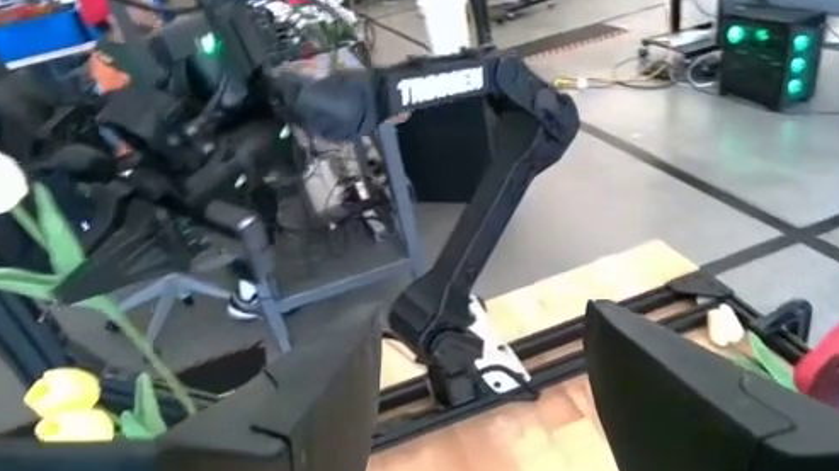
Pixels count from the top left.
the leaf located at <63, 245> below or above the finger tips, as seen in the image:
Above
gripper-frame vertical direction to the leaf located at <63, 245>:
Down
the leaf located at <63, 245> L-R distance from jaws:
Left by 23.7 centimetres
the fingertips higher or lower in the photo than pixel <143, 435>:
Higher
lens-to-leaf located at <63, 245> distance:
34.8 centimetres
